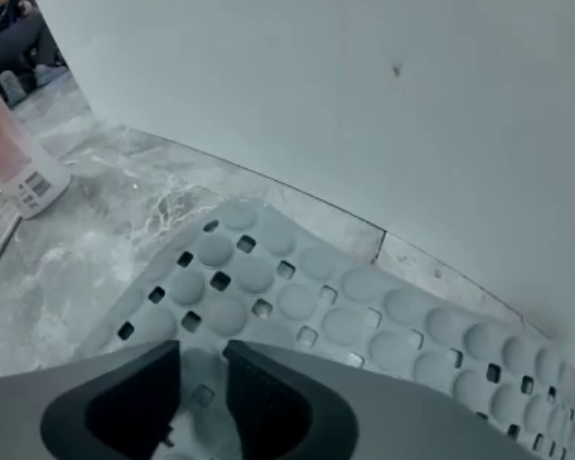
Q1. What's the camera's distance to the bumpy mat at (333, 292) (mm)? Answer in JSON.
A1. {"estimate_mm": 144}

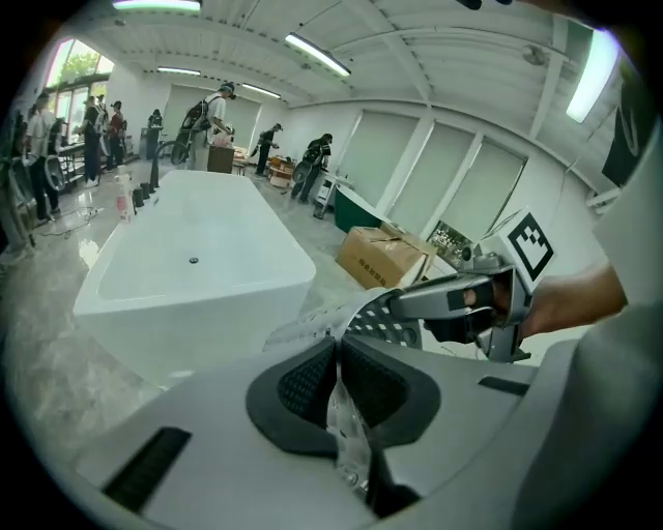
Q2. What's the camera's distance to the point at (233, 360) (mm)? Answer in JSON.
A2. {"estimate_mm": 562}

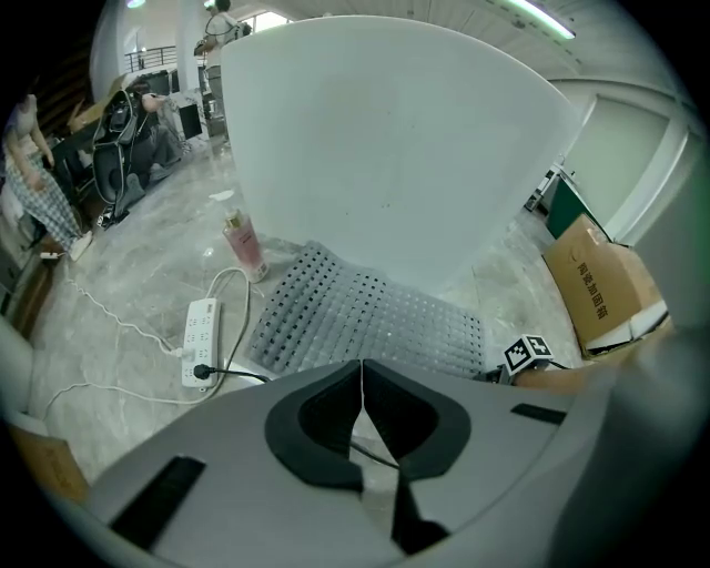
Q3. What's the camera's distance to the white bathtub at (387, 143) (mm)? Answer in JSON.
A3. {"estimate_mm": 244}

